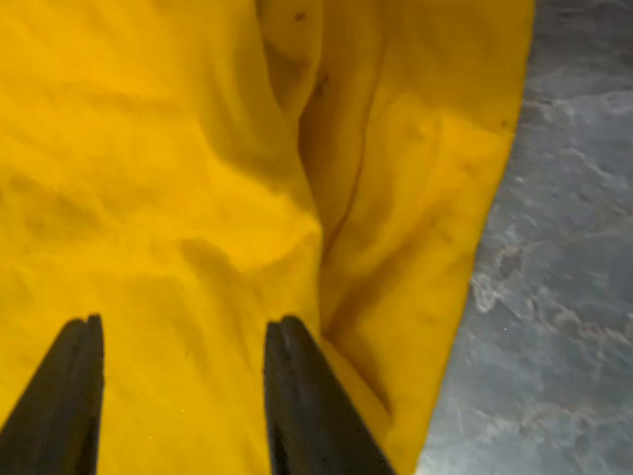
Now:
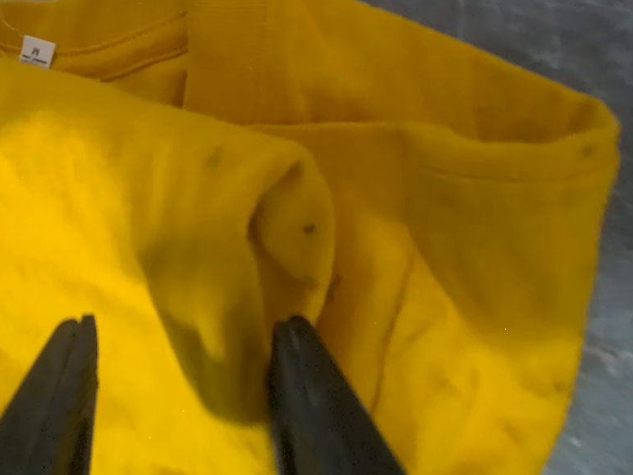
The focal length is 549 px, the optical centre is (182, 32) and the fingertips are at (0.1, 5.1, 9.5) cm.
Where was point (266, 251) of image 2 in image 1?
[267, 36]
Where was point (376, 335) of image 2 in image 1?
[359, 110]
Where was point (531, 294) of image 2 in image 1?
[481, 45]
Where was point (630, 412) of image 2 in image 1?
[561, 147]
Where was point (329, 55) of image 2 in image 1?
out of view
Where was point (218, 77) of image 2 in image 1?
out of view
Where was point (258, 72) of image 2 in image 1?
out of view
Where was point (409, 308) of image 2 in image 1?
[384, 82]
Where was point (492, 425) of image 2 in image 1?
[453, 166]
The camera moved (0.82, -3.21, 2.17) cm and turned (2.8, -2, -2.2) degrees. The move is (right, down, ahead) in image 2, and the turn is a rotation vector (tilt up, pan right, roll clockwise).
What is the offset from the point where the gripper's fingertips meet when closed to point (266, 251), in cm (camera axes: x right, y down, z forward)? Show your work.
In image 1: (267, 36)
Lens distortion: small
Corrected for the turn = (267, 36) rotated by (-2.8, 2, 2.2) degrees = (286, 67)
Disparity in y = 67 − 251 = -184 px
Pixels from centre = 67 − 32 = 35 px
Depth = (focal length × move down − pixels from centre × move ahead) ÷ disparity = (549 × (-3.21) − 35 × 2.17) ÷ (-184) = (-1762.29 − 75.95) ÷ (-184) = -1838.24 ÷ (-184) = 10.0 cm
Right of the camera ≈ 1.5 cm
Down from the camera ≈ 3.7 cm
From the fingertips = (right, down, depth) − fingertips = (1.5, 3.7, 10.0) − (0.1, 5.1, 9.5) = (1.4, -1.4, 0.5) cm
Between the fingers? maybe
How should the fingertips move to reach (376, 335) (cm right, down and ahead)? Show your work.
In image 1: (359, 110)
Lens distortion: small
Corrected for the turn = (359, 110) rotated by (-2.8, 2, 2.2) degrees = (378, 146)
Disparity in y = 146 − 335 = -189 px
Pixels from centre = 146 − 32 = 114 px
Depth = (focal length × move down − pixels from centre × move ahead) ÷ disparity = (549 × (-3.21) − 114 × 2.17) ÷ (-189) = (-1762.29 − 247.38) ÷ (-189) = -2009.67 ÷ (-189) = 10.6 cm
Right of the camera ≈ 3.8 cm
Down from the camera ≈ 5.4 cm
From the fingertips = (right, down, depth) − fingertips = (3.8, 5.4, 10.6) − (0.1, 5.1, 9.5) = (3.7, 0.3, 1.1) cm
Between the fingers? maybe
